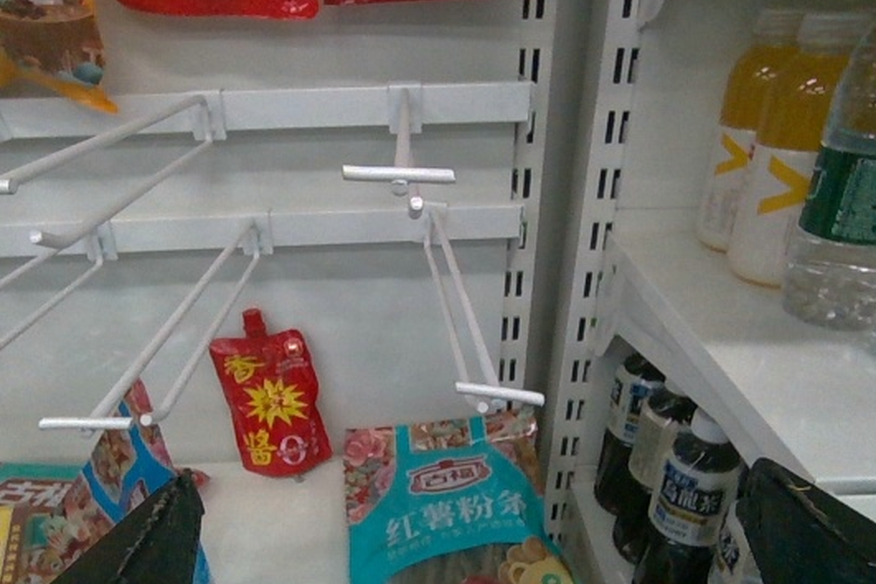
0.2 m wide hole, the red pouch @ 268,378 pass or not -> yep
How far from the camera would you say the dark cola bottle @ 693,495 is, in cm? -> 50.6 cm
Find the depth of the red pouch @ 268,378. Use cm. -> 64.3 cm
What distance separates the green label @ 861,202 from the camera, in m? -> 0.391 m
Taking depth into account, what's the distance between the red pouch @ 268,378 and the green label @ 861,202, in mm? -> 492 mm
